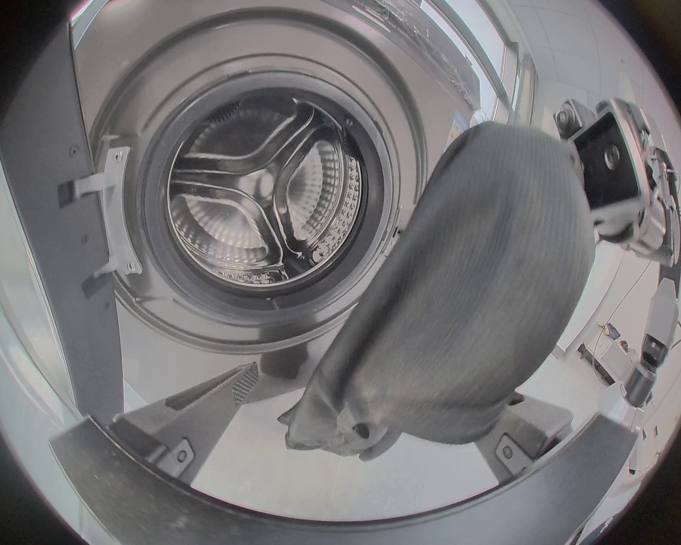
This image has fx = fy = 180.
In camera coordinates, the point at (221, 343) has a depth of 241 mm.
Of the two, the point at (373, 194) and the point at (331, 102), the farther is the point at (373, 194).
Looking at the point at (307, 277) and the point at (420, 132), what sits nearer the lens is the point at (420, 132).
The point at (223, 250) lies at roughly 435 mm from the camera.
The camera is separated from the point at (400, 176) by 252 mm.
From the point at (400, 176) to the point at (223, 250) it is 447 mm.
